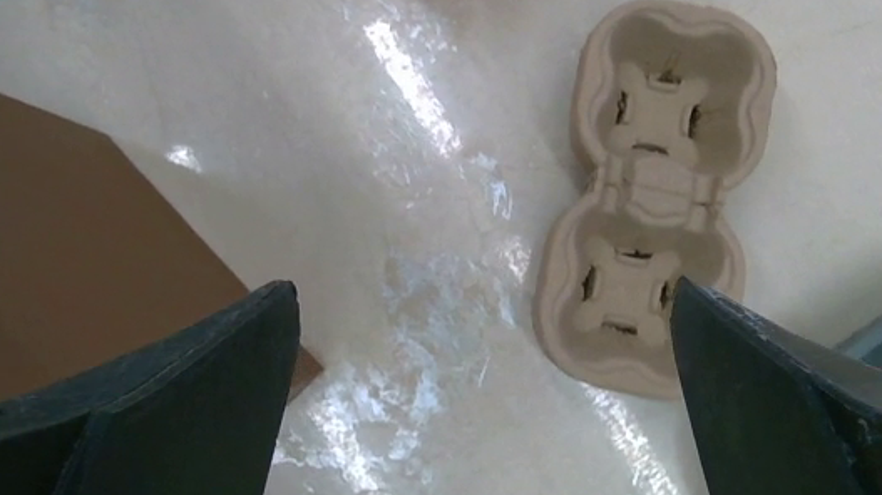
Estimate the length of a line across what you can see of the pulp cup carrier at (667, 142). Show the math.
Real span ~ 21.5 cm
Opposite edges: (619, 392), (694, 5)
Apparent span = sqrt((694 - 619)**2 + (392 - 5)**2) = 394 px
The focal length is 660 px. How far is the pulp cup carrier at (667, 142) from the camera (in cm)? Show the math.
Depth = focal length * real span / apparent span = 660 * 21.5 / 394 = 36.0 cm
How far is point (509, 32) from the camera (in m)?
0.43
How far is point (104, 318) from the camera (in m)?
0.25
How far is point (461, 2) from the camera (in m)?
0.44
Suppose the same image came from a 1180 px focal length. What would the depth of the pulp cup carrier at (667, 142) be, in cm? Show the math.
Depth = focal length * real span / apparent span = 1180 * 21.5 / 394 = 64.4 cm
